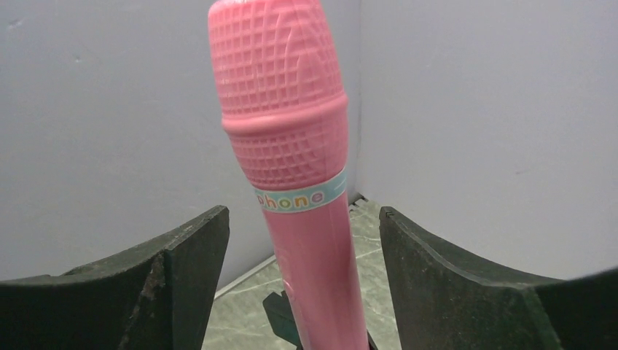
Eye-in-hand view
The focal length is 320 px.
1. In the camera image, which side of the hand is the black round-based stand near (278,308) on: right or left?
left
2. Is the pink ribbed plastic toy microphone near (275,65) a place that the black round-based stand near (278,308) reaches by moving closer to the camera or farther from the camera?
closer
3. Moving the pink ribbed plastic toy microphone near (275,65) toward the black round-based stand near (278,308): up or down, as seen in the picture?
down
